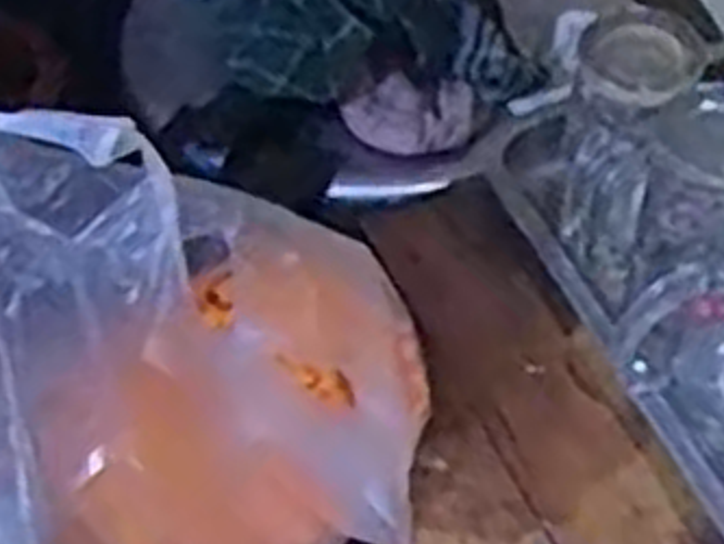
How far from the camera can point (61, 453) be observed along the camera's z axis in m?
0.691

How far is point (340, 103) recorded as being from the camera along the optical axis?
965 mm

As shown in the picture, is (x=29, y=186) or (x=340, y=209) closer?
(x=29, y=186)

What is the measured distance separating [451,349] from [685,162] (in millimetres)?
161

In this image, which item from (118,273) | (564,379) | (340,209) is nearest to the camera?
(118,273)

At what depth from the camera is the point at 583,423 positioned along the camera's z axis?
80.1cm

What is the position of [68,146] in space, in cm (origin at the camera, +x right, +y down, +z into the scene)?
(-12.3, -5.3, 63.1)

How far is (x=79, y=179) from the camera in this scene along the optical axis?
66.4 centimetres

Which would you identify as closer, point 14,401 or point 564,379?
point 14,401

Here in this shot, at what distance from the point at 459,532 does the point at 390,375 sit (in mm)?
105

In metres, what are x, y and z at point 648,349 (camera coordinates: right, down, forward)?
(0.147, 0.039, 0.766)

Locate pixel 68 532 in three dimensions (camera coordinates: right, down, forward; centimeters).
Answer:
(-13.5, 11.9, 69.8)

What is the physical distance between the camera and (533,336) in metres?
0.820

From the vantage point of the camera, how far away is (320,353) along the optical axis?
0.713 m

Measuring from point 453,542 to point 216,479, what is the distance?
0.139 meters

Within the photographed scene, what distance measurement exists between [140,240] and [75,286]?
4.4cm

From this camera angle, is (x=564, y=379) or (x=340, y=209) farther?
(x=340, y=209)

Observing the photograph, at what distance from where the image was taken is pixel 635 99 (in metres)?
0.790

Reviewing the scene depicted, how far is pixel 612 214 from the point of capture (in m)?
0.822

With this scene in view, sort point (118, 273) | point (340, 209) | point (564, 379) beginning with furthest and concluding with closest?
point (340, 209)
point (564, 379)
point (118, 273)

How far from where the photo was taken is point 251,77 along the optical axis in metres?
0.952

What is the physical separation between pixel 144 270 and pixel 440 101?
379 millimetres

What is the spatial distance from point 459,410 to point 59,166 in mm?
266
